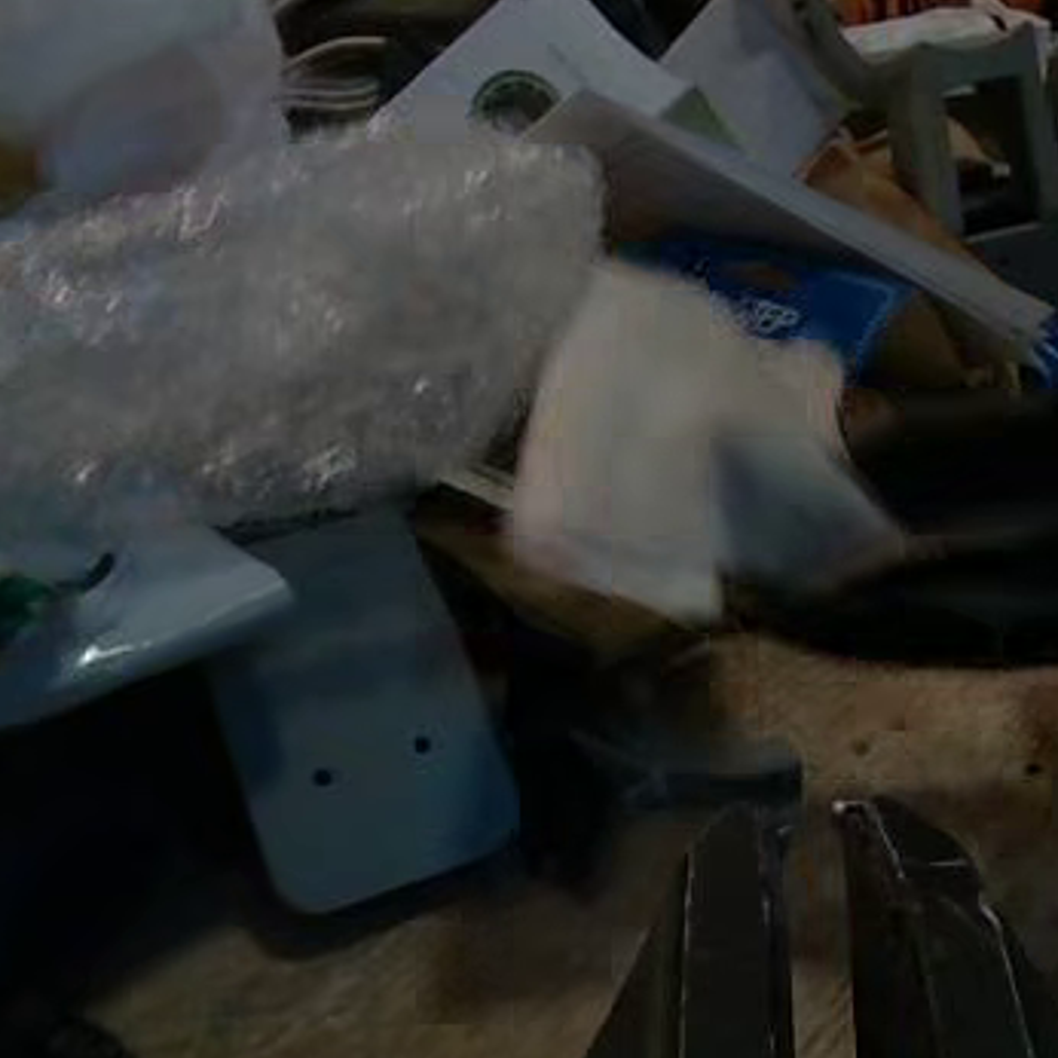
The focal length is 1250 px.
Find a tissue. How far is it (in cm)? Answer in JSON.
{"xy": [649, 454], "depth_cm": 18.1}
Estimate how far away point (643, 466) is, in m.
0.18
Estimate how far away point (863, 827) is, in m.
0.10
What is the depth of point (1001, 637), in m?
0.19
